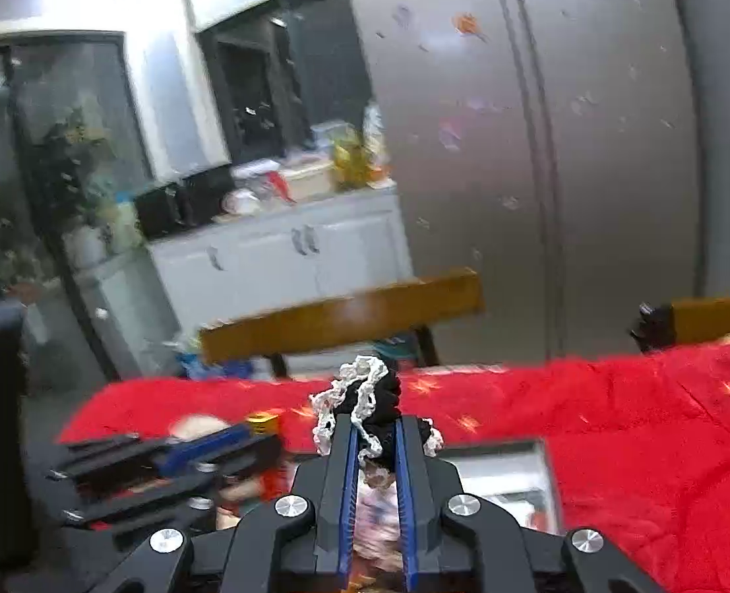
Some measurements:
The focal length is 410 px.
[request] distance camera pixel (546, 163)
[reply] That's 3.1 ft.
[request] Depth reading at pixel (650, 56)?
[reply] Pixel (650, 56) sits about 2.4 ft away.
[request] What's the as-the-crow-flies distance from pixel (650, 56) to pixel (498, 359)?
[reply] About 3.3 ft, straight-line.
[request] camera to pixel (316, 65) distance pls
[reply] It's about 5.6 ft away.
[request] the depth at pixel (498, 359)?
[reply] I'd estimate 4.0 ft.
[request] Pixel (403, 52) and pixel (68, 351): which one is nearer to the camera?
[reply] Looks like pixel (403, 52).
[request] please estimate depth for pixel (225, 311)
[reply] Maybe 6.2 ft.
